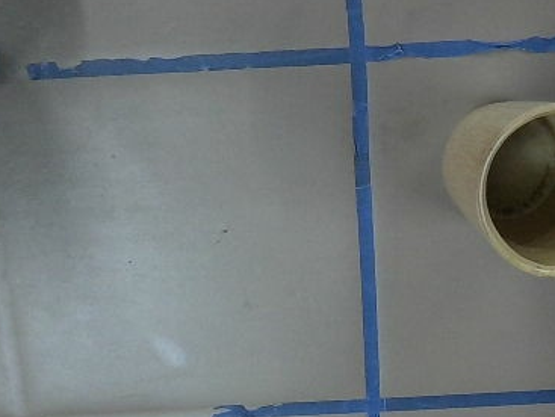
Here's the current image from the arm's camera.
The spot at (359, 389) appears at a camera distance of 48.2 cm.
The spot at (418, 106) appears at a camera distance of 44.4 cm.
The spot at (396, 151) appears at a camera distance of 45.0 cm.
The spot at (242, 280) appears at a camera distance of 47.7 cm.
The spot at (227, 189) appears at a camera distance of 46.8 cm.
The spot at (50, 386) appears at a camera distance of 50.6 cm.
